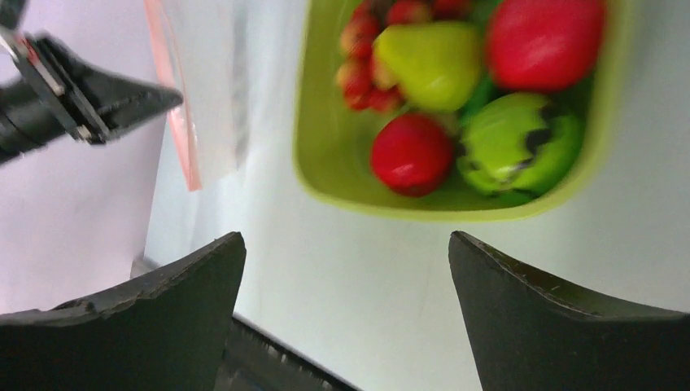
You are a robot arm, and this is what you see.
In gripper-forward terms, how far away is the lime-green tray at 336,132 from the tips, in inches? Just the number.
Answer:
9.3
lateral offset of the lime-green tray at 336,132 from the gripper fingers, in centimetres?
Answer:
left 1.3
